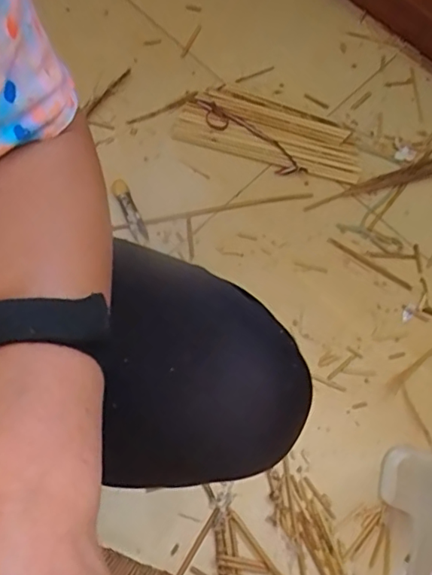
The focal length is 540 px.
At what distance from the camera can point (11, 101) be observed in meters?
0.26

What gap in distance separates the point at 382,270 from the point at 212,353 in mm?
507

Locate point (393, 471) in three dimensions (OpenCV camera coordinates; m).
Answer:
(0.219, 0.226, 0.665)

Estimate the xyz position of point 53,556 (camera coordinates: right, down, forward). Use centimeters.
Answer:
(-5.7, 9.5, 19.0)

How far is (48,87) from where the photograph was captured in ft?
0.91

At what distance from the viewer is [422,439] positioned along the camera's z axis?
0.68m

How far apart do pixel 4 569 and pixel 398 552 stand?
0.60m

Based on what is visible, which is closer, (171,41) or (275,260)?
(275,260)

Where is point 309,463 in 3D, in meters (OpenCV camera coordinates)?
(0.116, 0.218, 0.669)

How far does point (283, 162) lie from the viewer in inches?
29.62

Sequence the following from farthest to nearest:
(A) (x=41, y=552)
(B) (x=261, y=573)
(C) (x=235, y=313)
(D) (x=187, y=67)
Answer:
1. (D) (x=187, y=67)
2. (B) (x=261, y=573)
3. (C) (x=235, y=313)
4. (A) (x=41, y=552)

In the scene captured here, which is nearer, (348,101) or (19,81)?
(19,81)

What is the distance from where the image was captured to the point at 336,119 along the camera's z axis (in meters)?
0.76

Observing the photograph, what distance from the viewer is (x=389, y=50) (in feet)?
2.54

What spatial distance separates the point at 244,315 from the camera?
32.7 centimetres

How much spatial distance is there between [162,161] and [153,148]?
0.082 ft

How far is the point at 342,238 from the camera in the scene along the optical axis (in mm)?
740

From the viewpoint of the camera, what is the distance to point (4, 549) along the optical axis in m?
0.18

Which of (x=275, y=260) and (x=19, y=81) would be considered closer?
(x=19, y=81)

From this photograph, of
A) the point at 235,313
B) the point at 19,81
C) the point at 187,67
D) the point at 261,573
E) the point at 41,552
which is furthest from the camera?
the point at 187,67

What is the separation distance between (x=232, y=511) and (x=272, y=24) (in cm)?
66.0

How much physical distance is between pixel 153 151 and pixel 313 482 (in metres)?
0.49

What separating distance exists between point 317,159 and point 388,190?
0.362ft
